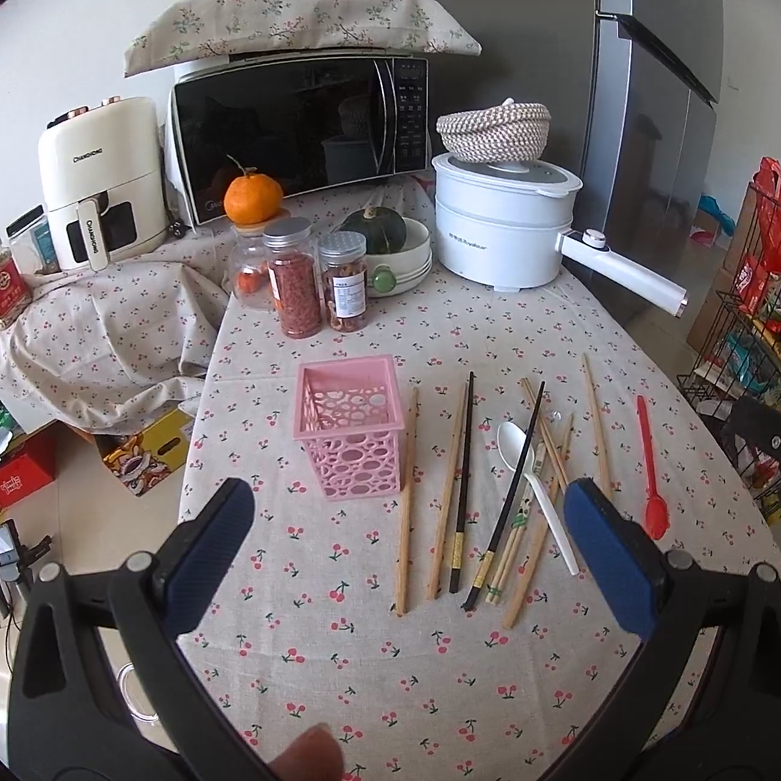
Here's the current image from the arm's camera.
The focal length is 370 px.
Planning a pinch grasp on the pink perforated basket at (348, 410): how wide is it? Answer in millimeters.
About 75 mm across.
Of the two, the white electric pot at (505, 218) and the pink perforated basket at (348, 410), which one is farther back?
The white electric pot is farther.
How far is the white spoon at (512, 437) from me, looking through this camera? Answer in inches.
14.1 in from the camera.
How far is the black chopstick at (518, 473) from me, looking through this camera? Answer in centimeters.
Looks like 31.5 cm.
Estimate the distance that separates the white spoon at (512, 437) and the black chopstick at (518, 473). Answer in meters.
Somewhere around 0.051 m.
